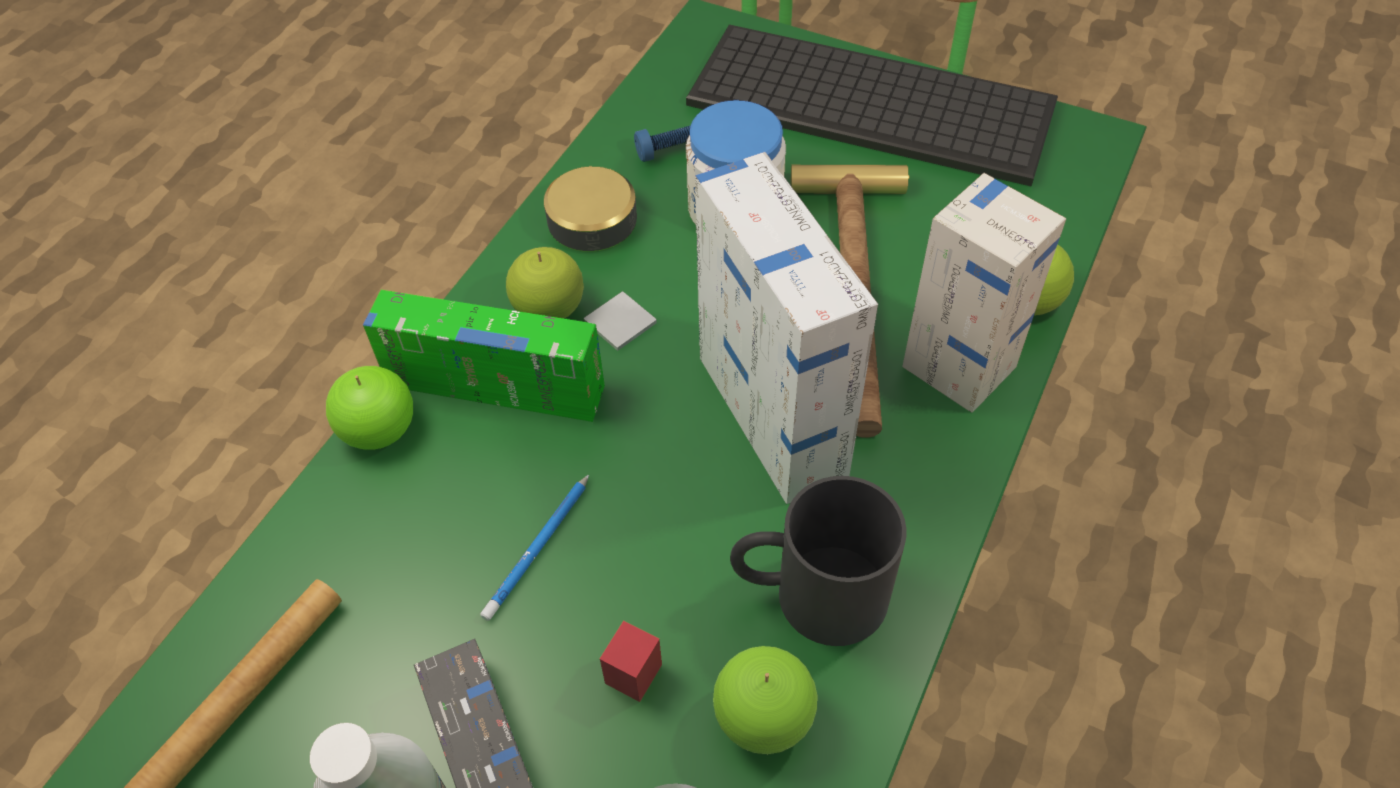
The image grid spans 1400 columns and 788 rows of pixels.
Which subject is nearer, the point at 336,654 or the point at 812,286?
the point at 812,286

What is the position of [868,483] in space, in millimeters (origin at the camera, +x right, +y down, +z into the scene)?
(117, 62, 791)

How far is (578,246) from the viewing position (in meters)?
1.055

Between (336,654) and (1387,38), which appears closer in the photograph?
(336,654)

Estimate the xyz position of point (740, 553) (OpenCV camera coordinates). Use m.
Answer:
(0.028, 0.111, 0.795)

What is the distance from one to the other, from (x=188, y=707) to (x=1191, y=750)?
134.3cm

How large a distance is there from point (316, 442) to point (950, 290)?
136.4cm

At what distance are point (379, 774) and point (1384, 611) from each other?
5.413 ft

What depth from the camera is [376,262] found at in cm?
217.8

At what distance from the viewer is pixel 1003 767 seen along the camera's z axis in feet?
5.212

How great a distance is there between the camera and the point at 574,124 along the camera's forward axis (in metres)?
2.404

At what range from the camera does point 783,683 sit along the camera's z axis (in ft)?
2.445

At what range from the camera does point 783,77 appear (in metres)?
1.183

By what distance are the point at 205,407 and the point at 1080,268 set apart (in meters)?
1.534

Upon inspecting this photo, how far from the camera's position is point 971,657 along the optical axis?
168.5cm

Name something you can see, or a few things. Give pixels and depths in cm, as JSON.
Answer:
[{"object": "block", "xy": [631, 661], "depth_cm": 77.7}, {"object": "box", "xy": [980, 289], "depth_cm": 84.6}]

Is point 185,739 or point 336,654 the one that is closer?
point 185,739

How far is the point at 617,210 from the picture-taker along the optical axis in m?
1.047
